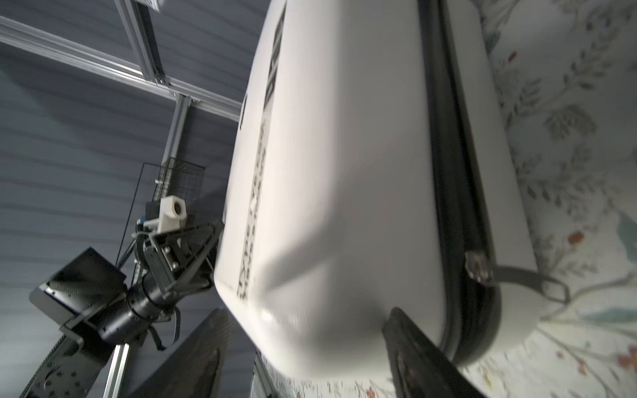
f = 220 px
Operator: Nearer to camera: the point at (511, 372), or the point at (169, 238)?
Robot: Between the point at (511, 372) and the point at (169, 238), the lens is nearest to the point at (511, 372).
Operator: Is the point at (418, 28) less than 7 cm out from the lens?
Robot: No.
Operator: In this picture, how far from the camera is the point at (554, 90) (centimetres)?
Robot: Relative to the camera, the point at (554, 90) sits at a depth of 17.8 cm.
